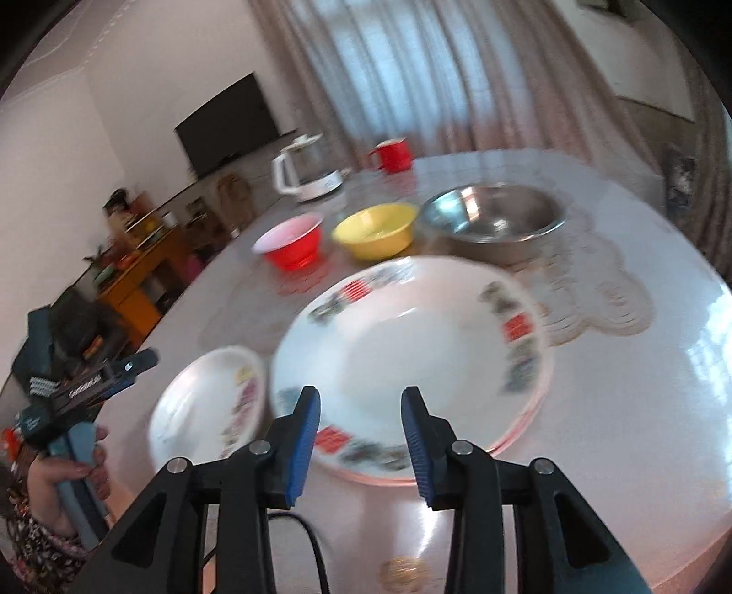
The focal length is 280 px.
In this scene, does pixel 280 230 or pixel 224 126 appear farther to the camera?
pixel 224 126

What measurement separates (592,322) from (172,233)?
3283mm

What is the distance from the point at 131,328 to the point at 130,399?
2.482 metres

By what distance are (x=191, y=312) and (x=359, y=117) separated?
173.2 cm

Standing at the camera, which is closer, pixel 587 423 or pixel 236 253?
pixel 587 423

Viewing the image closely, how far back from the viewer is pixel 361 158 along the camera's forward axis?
68.54 inches

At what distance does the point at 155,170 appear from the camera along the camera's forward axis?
2080 mm

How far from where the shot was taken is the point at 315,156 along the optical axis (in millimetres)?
648

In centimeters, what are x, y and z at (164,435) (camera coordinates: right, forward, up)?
(-20.7, 22.5, -12.3)

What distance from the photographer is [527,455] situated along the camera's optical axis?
0.139 meters

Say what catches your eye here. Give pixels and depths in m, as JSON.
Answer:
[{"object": "large patterned plates", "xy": [412, 347], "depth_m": 0.226}, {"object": "small floral plate", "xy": [206, 407], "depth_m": 0.249}, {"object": "red bowl", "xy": [293, 247], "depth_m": 0.374}]

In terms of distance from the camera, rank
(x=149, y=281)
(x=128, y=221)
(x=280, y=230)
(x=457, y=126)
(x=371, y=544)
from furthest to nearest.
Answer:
(x=149, y=281)
(x=128, y=221)
(x=457, y=126)
(x=280, y=230)
(x=371, y=544)

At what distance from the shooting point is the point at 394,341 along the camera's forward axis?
235 mm

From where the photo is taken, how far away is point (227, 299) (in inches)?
16.70

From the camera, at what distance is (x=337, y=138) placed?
1670 mm

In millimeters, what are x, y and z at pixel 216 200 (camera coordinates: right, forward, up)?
(-1355, 2243, 1115)

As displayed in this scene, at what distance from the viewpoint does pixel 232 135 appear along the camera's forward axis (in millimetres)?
1767

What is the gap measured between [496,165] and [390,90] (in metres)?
1.348
